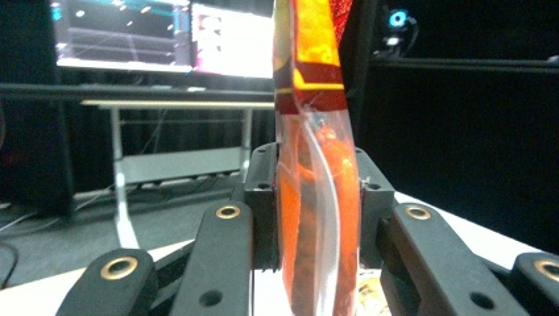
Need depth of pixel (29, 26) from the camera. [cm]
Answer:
117.3 cm.
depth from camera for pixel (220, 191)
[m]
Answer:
2.156 m.
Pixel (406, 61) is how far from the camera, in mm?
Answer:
1316 mm.
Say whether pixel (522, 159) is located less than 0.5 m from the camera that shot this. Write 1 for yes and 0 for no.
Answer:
0
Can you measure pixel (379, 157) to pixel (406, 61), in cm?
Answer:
47.8 cm.
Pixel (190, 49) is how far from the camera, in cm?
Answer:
151.3 cm.
